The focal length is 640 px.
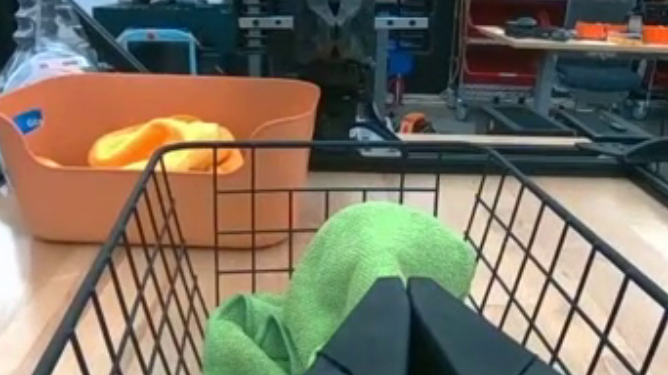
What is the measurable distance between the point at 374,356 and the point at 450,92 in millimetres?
3968

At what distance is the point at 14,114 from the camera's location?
22.31 inches

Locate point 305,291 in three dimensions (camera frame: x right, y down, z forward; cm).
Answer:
(-1.5, 5.5, 33.7)

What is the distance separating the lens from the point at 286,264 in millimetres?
525

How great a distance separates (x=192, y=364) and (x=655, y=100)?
4119mm

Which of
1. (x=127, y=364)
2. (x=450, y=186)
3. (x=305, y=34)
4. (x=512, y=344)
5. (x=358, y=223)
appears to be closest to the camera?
(x=512, y=344)

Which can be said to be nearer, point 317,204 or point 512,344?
point 512,344

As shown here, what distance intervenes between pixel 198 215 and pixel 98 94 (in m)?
0.218

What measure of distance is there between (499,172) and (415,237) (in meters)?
0.465

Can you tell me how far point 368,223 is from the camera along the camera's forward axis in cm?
32.2

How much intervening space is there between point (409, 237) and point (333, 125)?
432 mm

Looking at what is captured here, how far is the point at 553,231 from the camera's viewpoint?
60.7 centimetres

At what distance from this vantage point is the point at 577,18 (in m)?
3.486

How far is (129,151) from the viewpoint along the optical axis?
56.1 cm

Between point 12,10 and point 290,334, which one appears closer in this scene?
point 290,334

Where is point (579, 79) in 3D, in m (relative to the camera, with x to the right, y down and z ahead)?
(1.377, -0.607, 3.516)

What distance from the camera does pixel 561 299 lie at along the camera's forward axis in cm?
47.8

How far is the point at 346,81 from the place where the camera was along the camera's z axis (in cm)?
70.9

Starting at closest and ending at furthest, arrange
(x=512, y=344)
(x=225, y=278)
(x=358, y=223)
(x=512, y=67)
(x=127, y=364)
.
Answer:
(x=512, y=344)
(x=358, y=223)
(x=127, y=364)
(x=225, y=278)
(x=512, y=67)

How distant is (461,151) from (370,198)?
0.140 meters

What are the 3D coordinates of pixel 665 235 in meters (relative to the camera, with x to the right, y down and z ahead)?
(0.319, 0.046, 0.599)

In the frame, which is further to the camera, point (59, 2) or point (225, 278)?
point (59, 2)

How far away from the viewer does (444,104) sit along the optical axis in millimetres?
3754
